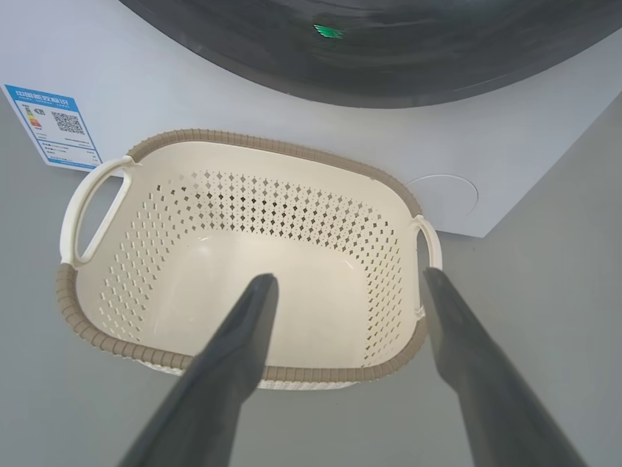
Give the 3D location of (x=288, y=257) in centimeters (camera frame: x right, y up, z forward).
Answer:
(-2.7, -2.9, 45.2)

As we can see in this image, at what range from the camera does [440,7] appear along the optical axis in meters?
0.225

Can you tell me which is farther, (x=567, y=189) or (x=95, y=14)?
(x=567, y=189)

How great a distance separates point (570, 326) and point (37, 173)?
2.290 feet

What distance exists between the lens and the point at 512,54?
228 millimetres

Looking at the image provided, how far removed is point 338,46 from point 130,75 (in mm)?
198

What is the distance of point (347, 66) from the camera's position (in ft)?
0.848

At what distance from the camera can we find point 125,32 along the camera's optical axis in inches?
11.70

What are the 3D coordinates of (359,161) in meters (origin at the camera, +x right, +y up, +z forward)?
(0.053, 0.079, 0.391)

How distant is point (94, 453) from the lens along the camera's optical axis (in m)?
0.321

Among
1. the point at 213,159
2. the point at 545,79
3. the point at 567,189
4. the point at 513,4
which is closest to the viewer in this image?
the point at 513,4

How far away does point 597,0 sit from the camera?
194mm

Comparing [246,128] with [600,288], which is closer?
[246,128]

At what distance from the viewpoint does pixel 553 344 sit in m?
0.425

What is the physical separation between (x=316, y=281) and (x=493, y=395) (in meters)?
0.379

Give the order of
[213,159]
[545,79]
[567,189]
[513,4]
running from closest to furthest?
1. [513,4]
2. [545,79]
3. [213,159]
4. [567,189]

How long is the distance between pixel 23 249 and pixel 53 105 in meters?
0.156

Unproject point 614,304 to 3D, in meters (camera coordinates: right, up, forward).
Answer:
(0.441, -0.106, 0.474)

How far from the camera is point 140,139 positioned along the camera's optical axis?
1.299 ft

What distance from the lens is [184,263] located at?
0.432 metres

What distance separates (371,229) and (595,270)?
38.8 cm

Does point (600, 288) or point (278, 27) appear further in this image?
point (600, 288)

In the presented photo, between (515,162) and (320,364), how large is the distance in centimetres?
30.2
